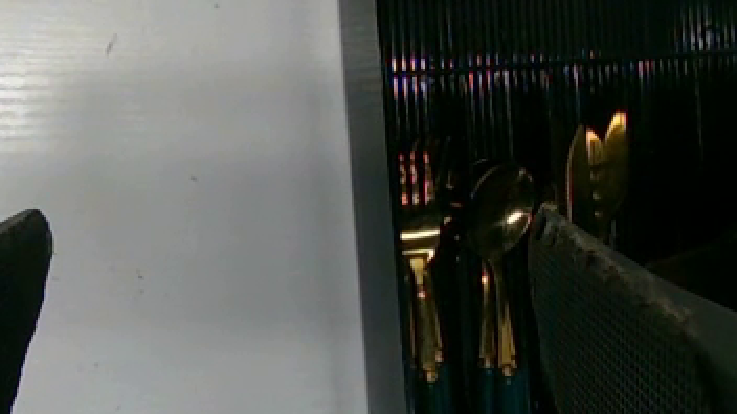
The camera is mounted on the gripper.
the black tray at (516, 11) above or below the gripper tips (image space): above
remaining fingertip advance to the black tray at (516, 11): 223 millimetres
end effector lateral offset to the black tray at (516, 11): 102 millimetres right
